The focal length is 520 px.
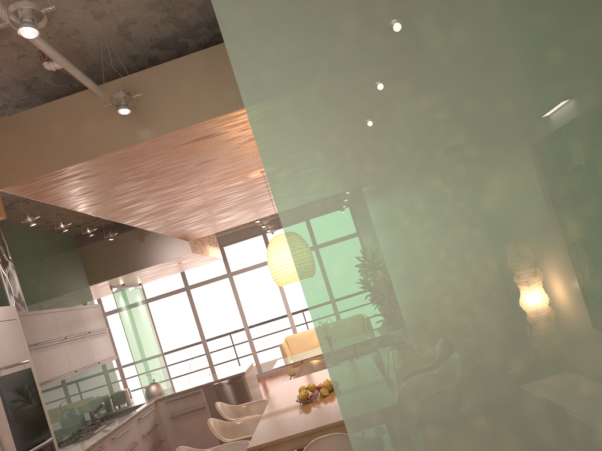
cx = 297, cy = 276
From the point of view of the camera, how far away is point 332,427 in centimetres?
336

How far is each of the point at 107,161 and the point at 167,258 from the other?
4.25 meters

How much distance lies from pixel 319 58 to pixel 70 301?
5.79m

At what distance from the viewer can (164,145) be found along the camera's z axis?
3.19m

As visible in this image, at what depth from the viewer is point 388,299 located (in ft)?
6.22

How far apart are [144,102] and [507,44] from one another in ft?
6.61

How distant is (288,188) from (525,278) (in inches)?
36.1

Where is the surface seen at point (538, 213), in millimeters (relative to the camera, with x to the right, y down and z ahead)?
(868, -225, 1868)

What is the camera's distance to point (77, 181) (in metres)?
3.36

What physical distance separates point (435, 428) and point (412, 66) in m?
1.32

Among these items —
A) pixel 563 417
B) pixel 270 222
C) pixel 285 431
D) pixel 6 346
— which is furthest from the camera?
pixel 270 222

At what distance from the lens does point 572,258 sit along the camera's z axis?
1861 mm

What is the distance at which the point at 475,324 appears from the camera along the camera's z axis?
6.16ft

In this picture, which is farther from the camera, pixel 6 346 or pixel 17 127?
pixel 6 346

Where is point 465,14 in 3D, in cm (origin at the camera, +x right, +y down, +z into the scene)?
(61, -95, 188)

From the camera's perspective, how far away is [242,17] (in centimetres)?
193

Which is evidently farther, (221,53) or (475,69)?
(221,53)

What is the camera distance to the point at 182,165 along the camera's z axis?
372cm

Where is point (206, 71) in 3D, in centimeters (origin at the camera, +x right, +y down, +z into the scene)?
(-53, -118, 300)

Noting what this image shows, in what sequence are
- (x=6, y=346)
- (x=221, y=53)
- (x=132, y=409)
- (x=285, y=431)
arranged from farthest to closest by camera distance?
1. (x=132, y=409)
2. (x=6, y=346)
3. (x=285, y=431)
4. (x=221, y=53)

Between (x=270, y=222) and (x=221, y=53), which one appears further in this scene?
(x=270, y=222)

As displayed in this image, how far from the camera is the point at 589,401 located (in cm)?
186

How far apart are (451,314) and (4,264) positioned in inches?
185
